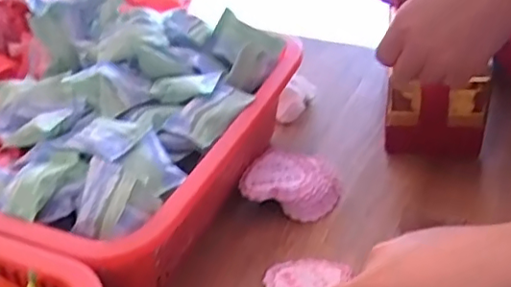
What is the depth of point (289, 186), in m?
0.522
